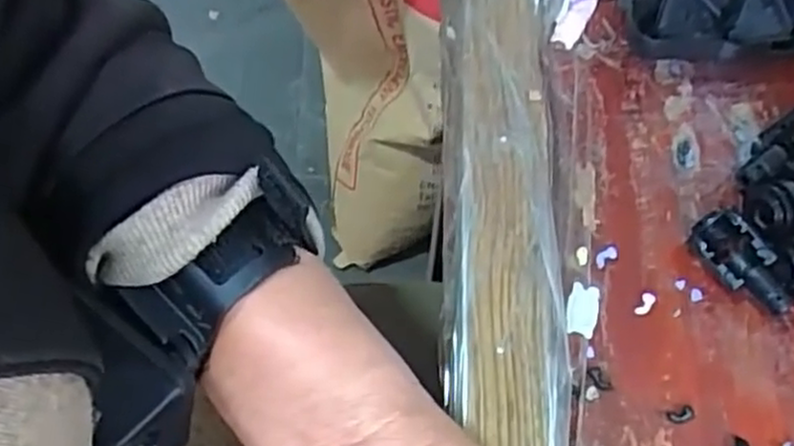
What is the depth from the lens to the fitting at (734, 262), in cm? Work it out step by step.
Opposite edges: (703, 216), (788, 312)
Physical size across the line of sight ≈ 5.8 cm
Size in the image = √((788 - 703)² + (312 - 216)²) = 128 px
Focal length ≈ 750 px
Distance from the camera = focal length × physical size / size in the image = 750 × 5.8 / 128 = 34.0 cm
